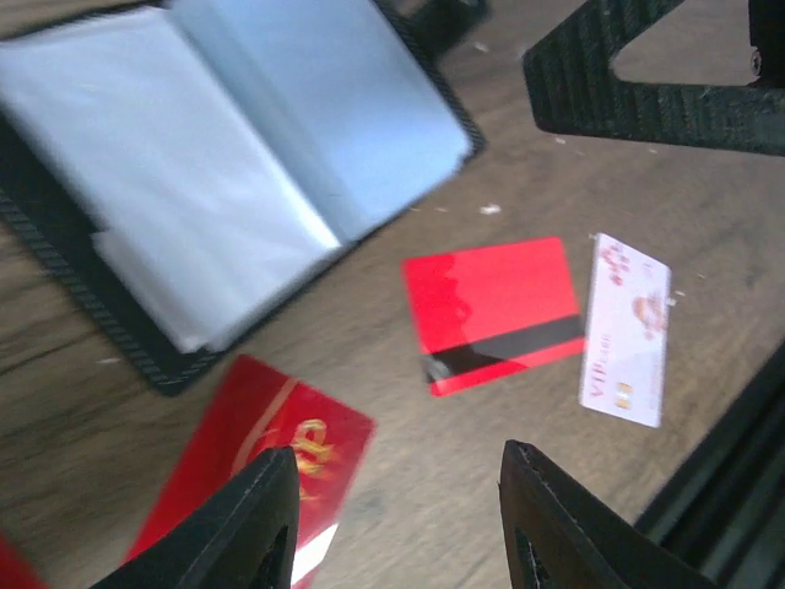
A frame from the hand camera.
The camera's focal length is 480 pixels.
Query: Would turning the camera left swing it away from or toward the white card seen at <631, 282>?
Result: away from
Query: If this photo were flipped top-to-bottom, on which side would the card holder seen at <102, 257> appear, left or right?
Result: left
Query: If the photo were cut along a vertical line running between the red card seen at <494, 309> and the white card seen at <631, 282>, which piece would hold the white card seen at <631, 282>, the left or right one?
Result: right
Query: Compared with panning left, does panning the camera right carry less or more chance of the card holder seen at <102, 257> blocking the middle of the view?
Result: less
